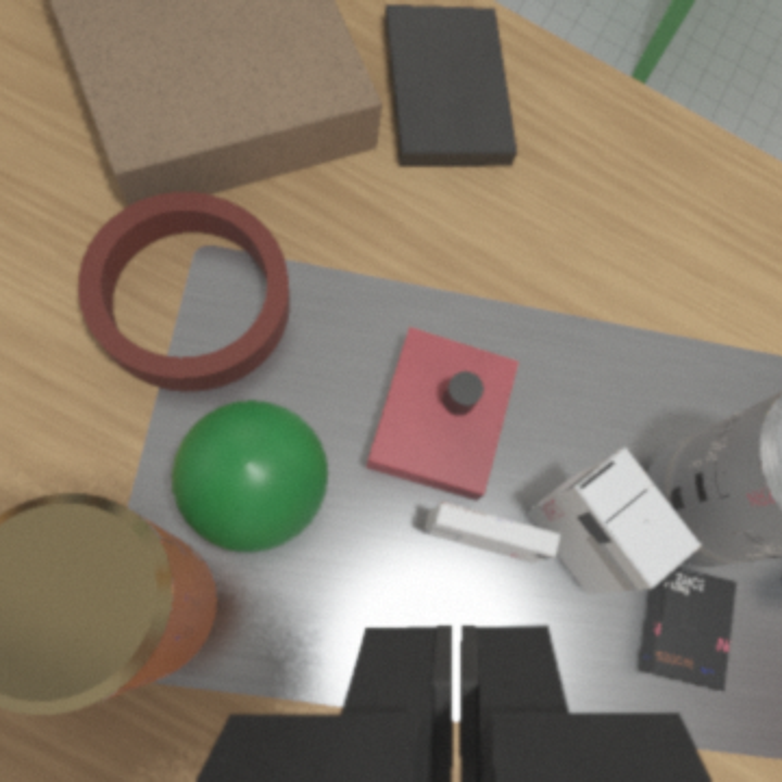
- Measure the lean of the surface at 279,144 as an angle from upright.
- 0°
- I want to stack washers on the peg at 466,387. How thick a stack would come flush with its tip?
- 0.8 inches
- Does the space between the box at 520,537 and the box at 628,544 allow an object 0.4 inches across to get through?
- no
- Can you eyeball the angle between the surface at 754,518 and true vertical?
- 0°
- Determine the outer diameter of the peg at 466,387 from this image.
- 0.7 inches
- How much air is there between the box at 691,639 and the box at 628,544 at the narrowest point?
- 0.5 inches
